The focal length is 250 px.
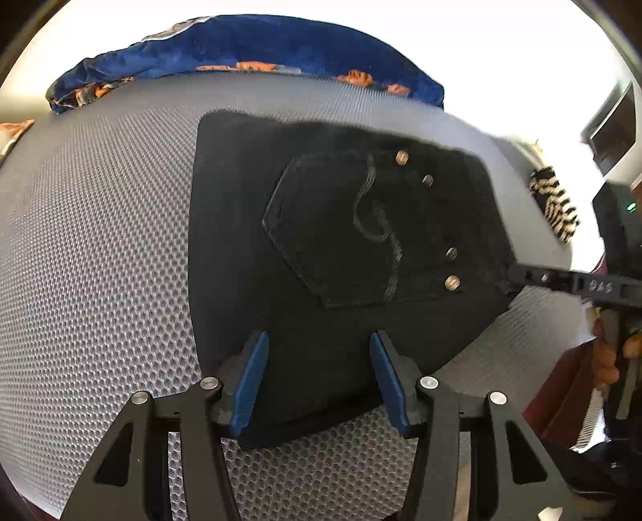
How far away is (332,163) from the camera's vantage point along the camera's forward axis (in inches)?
7.29

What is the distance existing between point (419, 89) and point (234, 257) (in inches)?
21.45

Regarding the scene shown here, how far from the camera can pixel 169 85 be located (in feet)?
0.814

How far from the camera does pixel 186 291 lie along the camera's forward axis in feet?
0.469

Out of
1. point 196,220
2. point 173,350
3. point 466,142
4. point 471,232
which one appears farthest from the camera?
point 466,142

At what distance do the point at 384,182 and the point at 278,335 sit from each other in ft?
0.485

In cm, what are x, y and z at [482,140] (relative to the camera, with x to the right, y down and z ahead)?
(44.5, -35.6, 49.2)

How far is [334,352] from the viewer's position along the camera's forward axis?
132 millimetres

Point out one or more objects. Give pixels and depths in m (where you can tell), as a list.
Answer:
- folded pants (341, 249): 0.162 m
- grey mattress (100, 241)

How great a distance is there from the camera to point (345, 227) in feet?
0.556

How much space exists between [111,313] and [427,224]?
25.0cm

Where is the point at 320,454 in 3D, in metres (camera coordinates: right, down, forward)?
(0.001, 0.107, 0.115)

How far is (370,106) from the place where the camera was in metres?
0.338

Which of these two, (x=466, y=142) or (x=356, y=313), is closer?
(x=356, y=313)

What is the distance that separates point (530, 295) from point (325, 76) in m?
0.482

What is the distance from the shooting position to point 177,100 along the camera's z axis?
23.3 cm

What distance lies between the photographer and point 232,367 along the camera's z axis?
8.7cm

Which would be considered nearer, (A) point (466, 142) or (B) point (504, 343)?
(B) point (504, 343)
